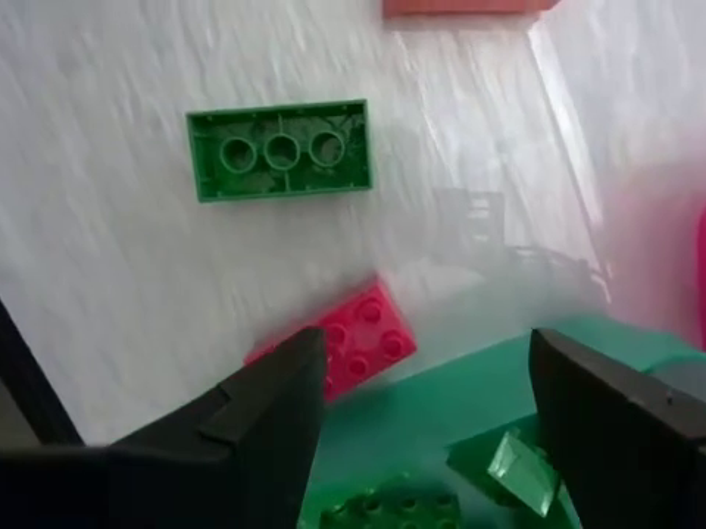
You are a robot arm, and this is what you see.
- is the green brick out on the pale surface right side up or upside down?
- upside down, hollow side showing
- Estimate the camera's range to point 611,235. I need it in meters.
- 0.195 m
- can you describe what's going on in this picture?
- a dark two-fingered gripper is reaching over a pale, shiny, wrinkled surface with a few toy building bricks scattered on it. there's a pinkish-red brick near the left finger, a green one further back, and part of a reddish one at the top edge. a teal-green container with more green pieces in it sits at the bottom right.
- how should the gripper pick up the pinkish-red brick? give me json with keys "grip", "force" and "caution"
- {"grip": "line the fingers up with the brick's angle and pinch two opposite sides", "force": "light but firm, it's hard plastic", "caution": "don't bump the container right next to it"}
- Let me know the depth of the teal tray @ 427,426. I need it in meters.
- 0.163 m
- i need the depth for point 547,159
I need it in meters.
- 0.190 m
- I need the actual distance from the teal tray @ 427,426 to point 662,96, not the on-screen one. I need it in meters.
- 0.159 m
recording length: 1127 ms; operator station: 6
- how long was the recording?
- the recording was 1127 ms long.
